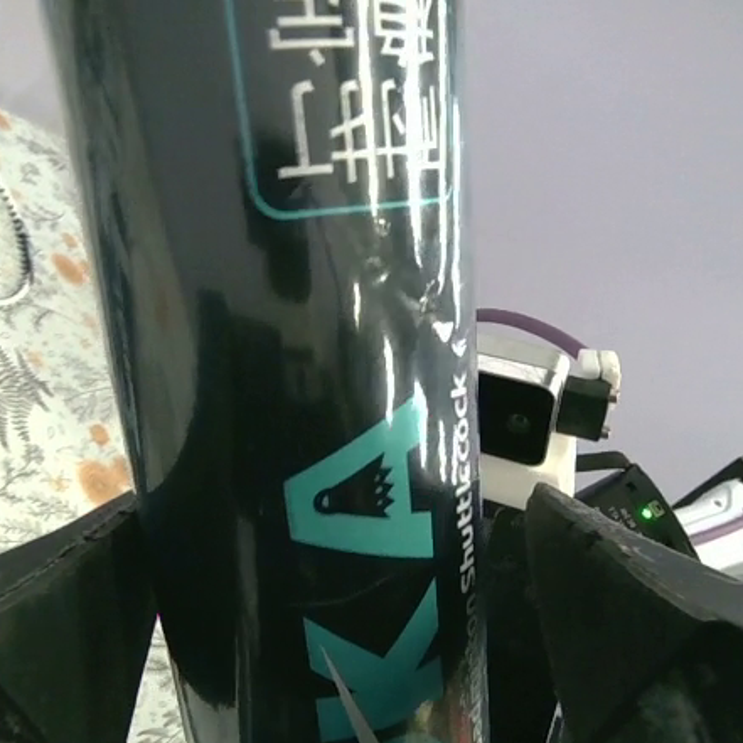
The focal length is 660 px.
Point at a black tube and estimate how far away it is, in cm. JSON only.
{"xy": [268, 144], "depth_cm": 8.0}
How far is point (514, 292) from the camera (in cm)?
83.0
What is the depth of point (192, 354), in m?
0.088
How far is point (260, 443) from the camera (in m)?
0.090
